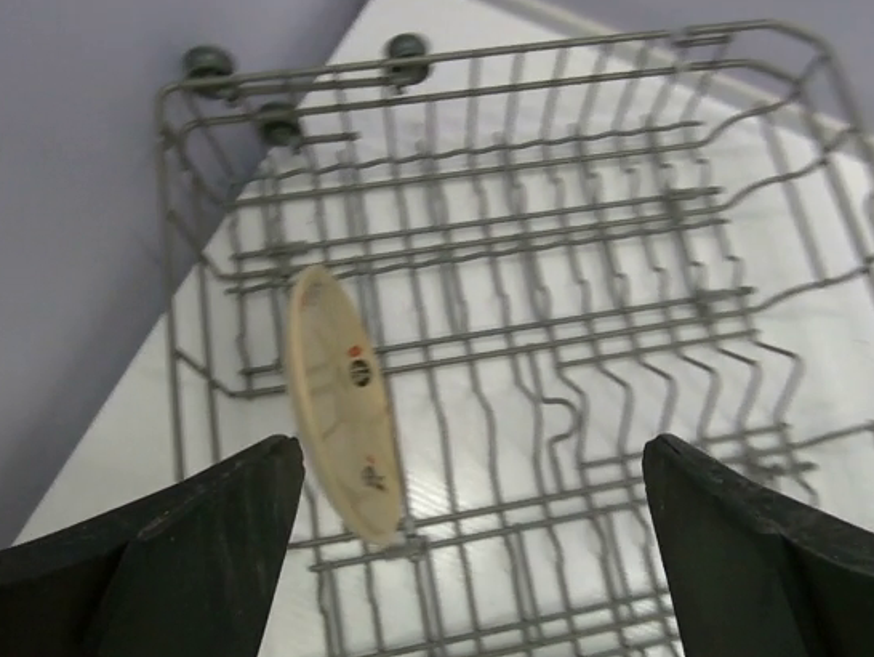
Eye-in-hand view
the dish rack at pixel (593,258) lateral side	Right.
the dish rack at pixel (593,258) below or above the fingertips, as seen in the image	Above.
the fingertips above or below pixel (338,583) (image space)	Above.
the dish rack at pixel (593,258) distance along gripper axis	27.2 cm.
